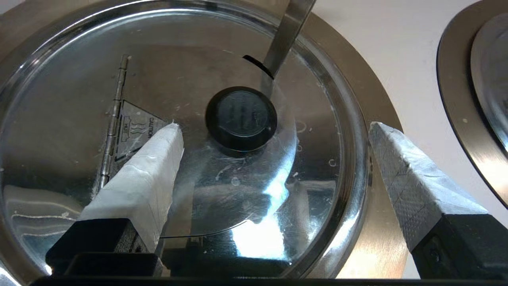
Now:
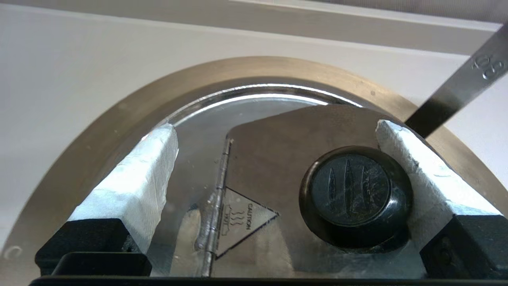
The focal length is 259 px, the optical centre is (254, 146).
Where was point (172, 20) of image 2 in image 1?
out of view
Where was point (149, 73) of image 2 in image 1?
out of view
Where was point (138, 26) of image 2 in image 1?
out of view
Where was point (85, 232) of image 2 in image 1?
on the gripper
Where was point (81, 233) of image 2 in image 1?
on the gripper
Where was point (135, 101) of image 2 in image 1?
[16, 20]
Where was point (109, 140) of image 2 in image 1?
out of view
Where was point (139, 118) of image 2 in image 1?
[24, 37]
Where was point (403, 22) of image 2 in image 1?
out of view
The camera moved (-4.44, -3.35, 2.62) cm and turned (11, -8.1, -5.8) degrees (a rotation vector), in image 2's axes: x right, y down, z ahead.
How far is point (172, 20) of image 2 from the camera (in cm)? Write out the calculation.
Match in image 1: out of view, so can't triangulate
Depth: about 26.4 cm
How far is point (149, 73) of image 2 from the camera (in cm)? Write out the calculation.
Match in image 1: out of view, so can't triangulate
Depth: about 22.6 cm
